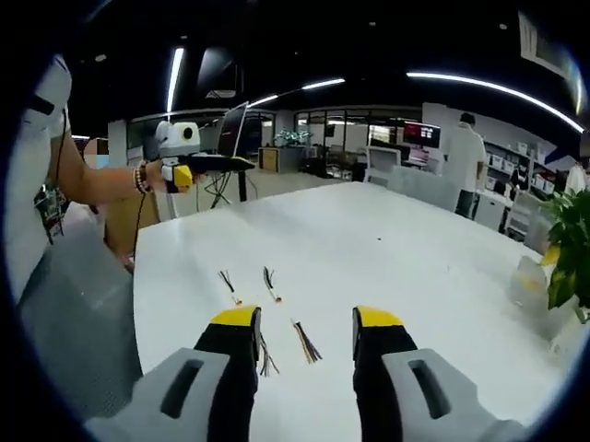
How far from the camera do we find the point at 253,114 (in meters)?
5.326

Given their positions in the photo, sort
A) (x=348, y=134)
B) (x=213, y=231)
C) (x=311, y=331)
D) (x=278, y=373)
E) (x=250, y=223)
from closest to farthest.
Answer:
1. (x=278, y=373)
2. (x=311, y=331)
3. (x=213, y=231)
4. (x=250, y=223)
5. (x=348, y=134)

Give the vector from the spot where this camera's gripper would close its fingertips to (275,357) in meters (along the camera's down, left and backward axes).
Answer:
(0.118, 0.046, -0.081)

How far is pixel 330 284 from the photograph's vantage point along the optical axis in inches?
13.61

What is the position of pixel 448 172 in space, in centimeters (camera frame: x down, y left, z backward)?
(-59.9, -170.4, -174.3)

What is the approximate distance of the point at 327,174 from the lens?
483.6cm

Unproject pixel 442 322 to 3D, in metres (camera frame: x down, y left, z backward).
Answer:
(0.171, -0.243, -0.239)

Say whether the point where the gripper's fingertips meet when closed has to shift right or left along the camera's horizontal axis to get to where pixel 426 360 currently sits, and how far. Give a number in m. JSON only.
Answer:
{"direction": "right", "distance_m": 0.034}

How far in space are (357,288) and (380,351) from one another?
29.3 cm

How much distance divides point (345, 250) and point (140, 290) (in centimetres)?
46.5

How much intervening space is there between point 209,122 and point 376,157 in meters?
5.627

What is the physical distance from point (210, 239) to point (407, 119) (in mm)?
5796

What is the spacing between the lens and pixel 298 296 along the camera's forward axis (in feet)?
1.040

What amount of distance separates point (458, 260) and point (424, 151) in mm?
2971

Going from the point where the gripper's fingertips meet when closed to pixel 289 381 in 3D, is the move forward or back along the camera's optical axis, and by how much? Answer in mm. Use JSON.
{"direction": "forward", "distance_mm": 49}

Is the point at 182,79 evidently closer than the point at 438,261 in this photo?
No

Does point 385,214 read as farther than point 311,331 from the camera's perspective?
Yes

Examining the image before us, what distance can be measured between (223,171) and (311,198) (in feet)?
1.771

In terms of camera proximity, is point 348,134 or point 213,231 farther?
point 348,134

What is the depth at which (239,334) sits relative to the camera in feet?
0.246

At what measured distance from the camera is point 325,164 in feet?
16.405

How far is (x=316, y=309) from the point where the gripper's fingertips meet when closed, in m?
0.182

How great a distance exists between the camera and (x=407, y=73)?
2.573 metres

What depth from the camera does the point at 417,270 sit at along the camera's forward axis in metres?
0.379

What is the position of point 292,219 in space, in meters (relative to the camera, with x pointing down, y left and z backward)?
(-0.014, 0.029, -0.613)

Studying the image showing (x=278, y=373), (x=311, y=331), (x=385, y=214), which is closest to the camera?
(x=278, y=373)

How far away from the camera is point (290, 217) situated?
0.624 m
